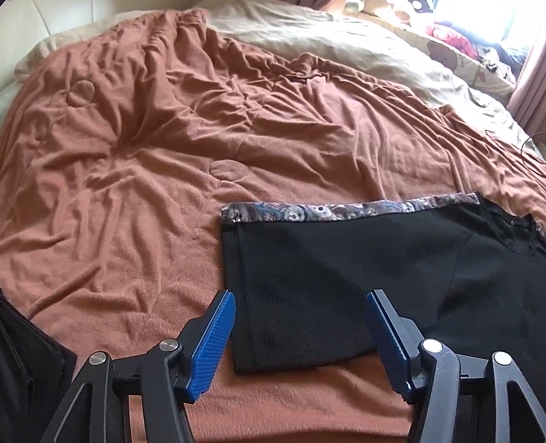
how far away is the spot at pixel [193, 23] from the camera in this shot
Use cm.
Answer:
47.5 centimetres
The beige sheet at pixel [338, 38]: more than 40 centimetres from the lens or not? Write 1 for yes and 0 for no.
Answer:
1
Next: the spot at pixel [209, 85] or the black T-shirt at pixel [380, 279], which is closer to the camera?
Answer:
the black T-shirt at pixel [380, 279]
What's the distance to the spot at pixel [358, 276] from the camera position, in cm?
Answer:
25.3 centimetres
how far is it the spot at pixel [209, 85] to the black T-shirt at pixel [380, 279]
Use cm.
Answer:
43.1 centimetres
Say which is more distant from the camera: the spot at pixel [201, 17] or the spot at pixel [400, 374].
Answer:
the spot at pixel [201, 17]
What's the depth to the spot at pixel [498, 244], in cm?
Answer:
30.5 centimetres
